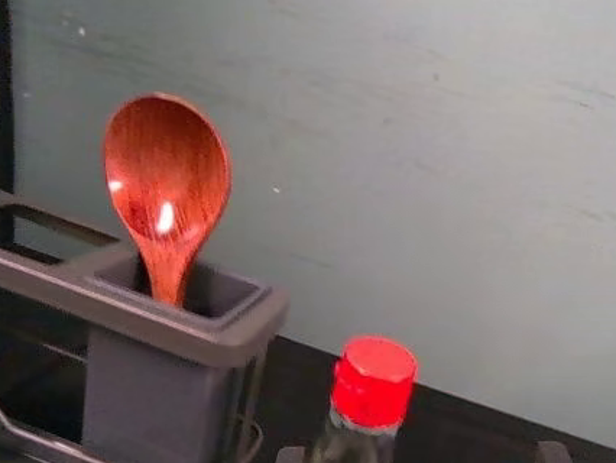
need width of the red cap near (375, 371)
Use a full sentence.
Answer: For the red cap near (375, 371), the width is 0.029 m.
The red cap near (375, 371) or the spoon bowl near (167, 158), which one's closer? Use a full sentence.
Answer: Of the red cap near (375, 371) and the spoon bowl near (167, 158), the one nearer the lens is the red cap.
